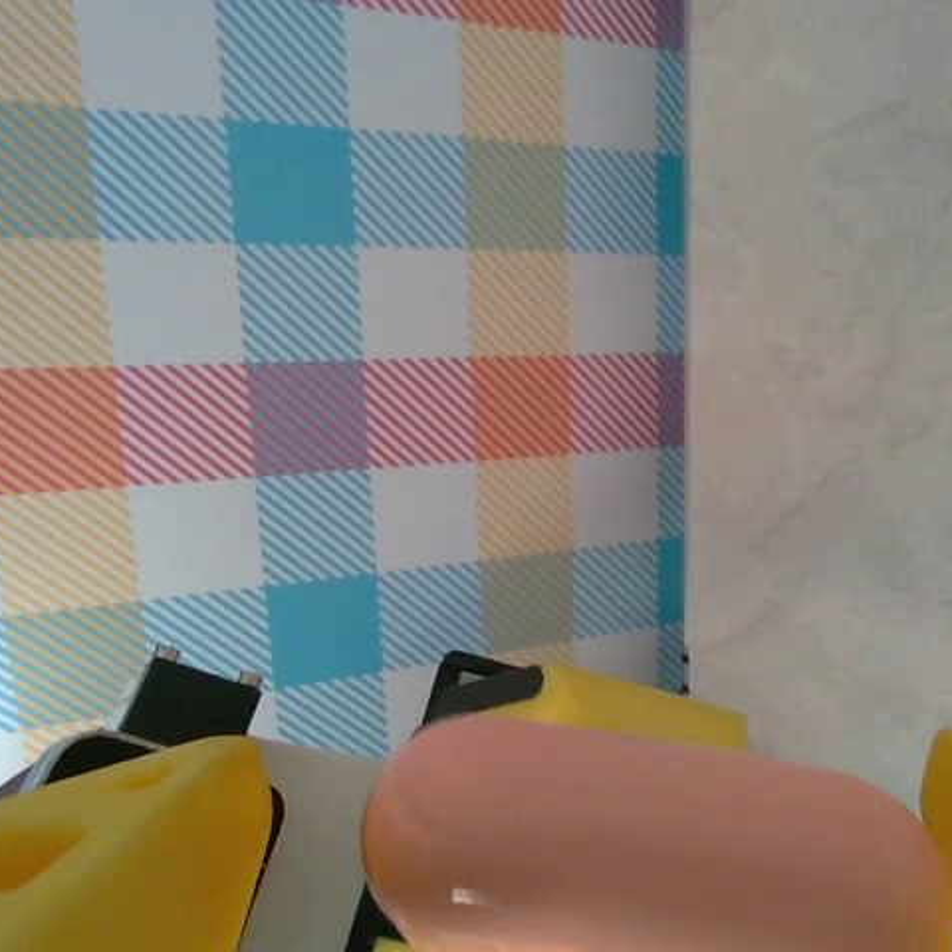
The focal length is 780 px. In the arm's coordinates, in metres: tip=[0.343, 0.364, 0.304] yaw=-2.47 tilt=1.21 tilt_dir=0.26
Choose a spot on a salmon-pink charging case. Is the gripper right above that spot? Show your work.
Salmon-pink charging case: at (516, 833)
Spot straight below the gripper: (592, 772)
Gap right in the image ~ 0.015 m (measured parallel to the ground, though from here the point appears left of the landing spot)
Gap up in the image ~ 0.004 m
Image right, in the arm's axes = (cos(yaw), sin(yaw)) = (cos(-2.47), sin(-2.47)) = (-0.783, -0.622)
Image up, in the arm's axes = (-sin(yaw), cos(yaw)) = (0.622, -0.783)
Move = gap right * image right + gap up * image up = 0.015 * (-0.783, -0.622) + 0.004 * (0.622, -0.783) = (-0.009, -0.012) m
Target = tip + move = (0.343, 0.364) + (-0.009, -0.012) = (0.334, 0.352) m
Distance to move = sqrt((-0.009)**2 + (-0.012)**2) = 0.015 m
Lined up (within 0.02 m)? 0.015 < 0.02, so yes
